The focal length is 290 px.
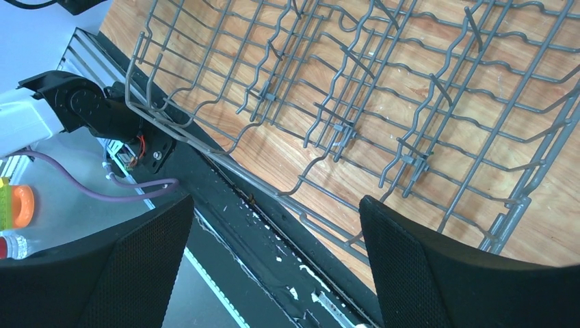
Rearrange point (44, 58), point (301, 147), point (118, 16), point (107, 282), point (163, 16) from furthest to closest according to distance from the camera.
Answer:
point (44, 58)
point (118, 16)
point (163, 16)
point (301, 147)
point (107, 282)

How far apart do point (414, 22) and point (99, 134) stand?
0.445 meters

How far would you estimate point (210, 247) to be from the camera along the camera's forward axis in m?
0.417

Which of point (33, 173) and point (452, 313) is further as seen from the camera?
point (33, 173)

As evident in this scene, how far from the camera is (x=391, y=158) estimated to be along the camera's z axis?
321mm

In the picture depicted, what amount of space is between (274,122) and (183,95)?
0.582ft

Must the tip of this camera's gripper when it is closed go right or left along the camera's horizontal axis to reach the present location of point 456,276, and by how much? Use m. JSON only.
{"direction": "right", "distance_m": 0.043}

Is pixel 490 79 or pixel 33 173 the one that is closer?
pixel 490 79

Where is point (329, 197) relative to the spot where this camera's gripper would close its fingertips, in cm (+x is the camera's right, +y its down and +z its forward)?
(5.6, 2.2, 20.0)

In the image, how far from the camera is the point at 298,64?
37.6cm

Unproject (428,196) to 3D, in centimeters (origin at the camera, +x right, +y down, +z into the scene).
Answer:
(14.5, 3.5, 30.2)

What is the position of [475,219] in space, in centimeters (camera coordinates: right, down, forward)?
(18.1, 5.5, 28.2)

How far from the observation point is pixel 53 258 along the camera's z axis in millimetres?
68

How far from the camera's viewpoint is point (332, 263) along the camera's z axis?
344 mm

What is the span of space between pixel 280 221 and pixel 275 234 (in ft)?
0.057

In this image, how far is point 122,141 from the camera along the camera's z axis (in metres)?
0.483

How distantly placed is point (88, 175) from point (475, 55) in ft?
2.127

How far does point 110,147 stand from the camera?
21.11 inches

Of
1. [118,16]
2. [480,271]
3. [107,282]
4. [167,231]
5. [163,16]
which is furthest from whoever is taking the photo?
[118,16]

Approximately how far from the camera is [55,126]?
37.5 centimetres

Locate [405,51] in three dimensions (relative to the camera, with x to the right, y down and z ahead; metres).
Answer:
(0.130, -0.122, 0.323)

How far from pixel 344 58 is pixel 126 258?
31.7 cm

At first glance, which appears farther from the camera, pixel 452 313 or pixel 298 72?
pixel 298 72

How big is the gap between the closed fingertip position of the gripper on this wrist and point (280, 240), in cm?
23.8

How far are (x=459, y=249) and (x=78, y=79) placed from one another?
1.516ft

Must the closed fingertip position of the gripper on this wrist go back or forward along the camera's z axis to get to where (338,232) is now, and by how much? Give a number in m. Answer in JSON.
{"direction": "forward", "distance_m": 0.165}

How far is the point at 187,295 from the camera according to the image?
431mm
